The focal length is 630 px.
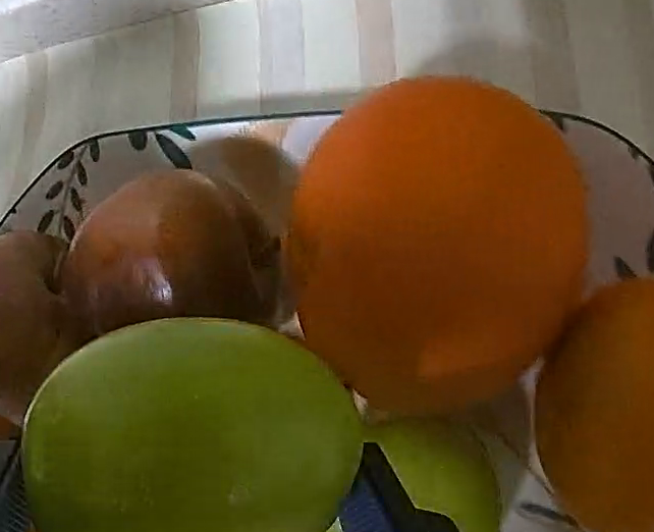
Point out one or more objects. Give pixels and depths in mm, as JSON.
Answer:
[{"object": "glossy green apple", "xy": [189, 462], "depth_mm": 84}]

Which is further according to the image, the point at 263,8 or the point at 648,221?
the point at 263,8

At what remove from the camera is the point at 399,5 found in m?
0.21

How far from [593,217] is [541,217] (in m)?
0.06

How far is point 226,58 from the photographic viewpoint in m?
0.23

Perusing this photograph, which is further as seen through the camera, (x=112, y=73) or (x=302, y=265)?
(x=112, y=73)

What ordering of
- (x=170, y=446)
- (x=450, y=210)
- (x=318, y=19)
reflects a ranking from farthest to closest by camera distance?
(x=318, y=19)
(x=450, y=210)
(x=170, y=446)

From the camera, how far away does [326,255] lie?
0.443 ft

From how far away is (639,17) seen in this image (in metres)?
0.19

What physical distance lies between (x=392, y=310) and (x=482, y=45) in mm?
118

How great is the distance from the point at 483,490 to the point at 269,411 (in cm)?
7.8

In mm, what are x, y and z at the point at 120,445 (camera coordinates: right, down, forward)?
(-29, 26, 83)

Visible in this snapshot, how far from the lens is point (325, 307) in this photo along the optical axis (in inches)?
5.38

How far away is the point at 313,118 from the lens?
0.627 ft

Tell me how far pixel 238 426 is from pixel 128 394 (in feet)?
0.06

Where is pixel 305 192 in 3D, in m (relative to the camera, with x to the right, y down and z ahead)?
(-0.005, -0.017, 0.144)

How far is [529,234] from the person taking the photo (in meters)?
0.12

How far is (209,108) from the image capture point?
22.9cm
